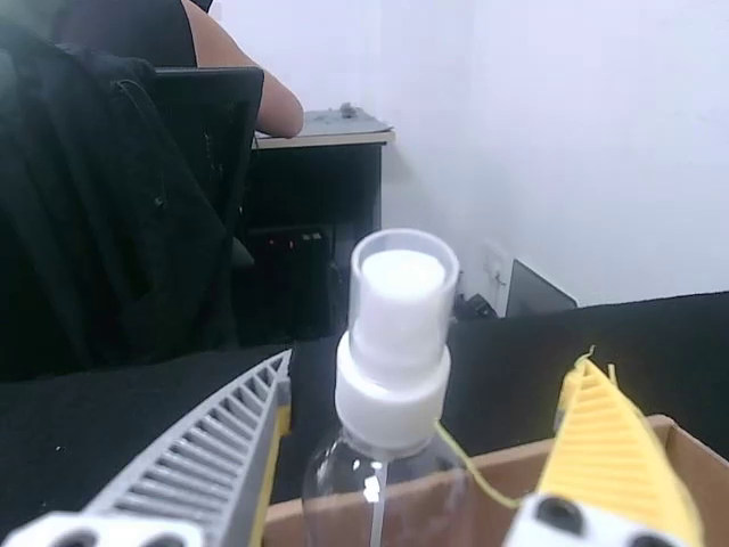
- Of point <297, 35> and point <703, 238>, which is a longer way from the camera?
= point <297, 35>
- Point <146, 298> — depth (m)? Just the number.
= 0.50
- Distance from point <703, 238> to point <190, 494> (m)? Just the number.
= 0.82
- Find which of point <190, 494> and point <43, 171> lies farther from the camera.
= point <43, 171>
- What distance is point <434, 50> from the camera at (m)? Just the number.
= 1.38
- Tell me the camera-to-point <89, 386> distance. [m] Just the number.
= 0.31
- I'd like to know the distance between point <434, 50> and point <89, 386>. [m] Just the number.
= 1.30
